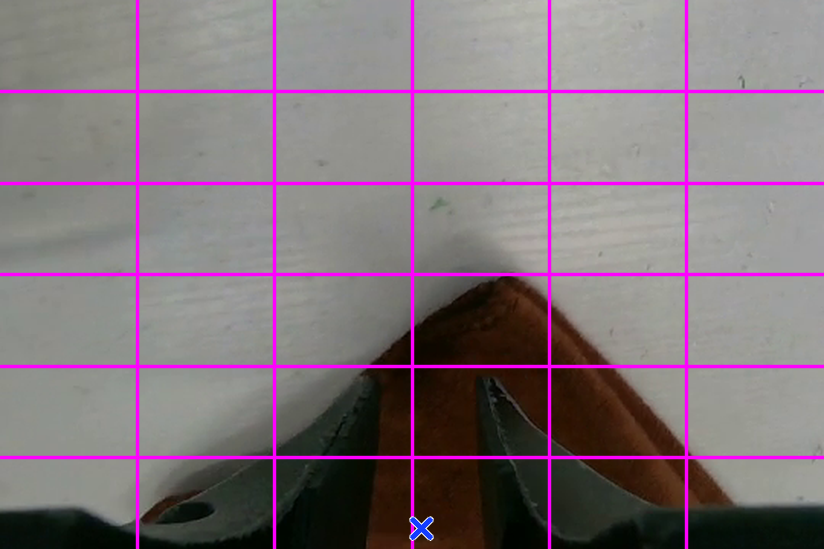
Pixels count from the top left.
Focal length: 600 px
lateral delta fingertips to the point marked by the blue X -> 0.5 cm left, roughly.
